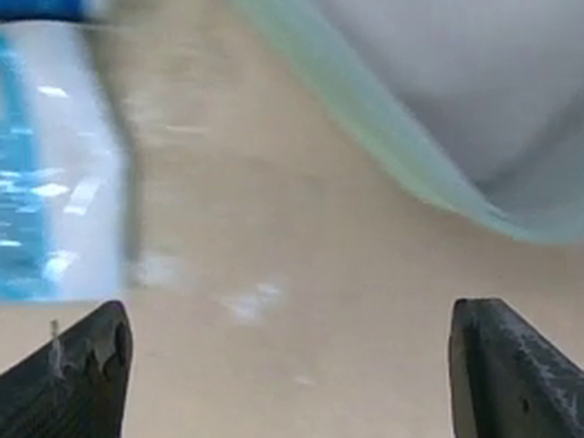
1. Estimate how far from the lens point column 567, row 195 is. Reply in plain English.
I'd estimate 27.5cm.
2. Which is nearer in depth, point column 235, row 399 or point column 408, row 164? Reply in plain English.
Point column 408, row 164 is in front.
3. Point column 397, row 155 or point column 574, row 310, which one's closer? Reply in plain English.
point column 397, row 155
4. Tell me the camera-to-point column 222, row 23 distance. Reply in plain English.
It's about 32.4cm away.
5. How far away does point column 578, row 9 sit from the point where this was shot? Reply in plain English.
Somewhere near 33.0cm.
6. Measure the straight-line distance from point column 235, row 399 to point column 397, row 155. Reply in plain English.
Approximately 11.5cm.
